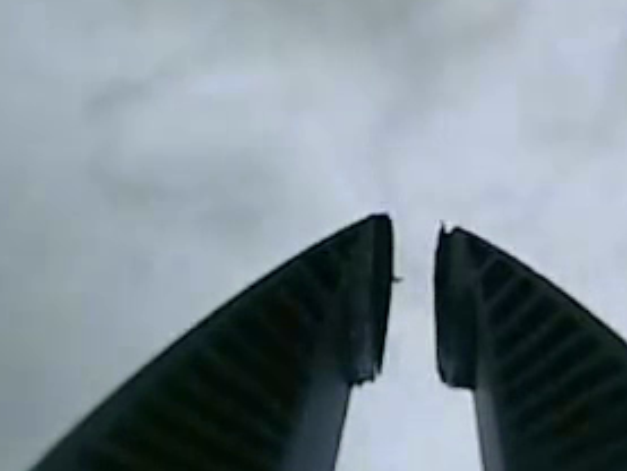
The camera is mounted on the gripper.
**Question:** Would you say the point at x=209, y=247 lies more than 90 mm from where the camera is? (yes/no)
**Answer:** Yes

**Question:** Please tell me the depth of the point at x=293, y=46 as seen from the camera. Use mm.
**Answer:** Roughly 153 mm

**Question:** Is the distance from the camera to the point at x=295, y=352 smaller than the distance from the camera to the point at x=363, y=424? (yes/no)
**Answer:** Yes

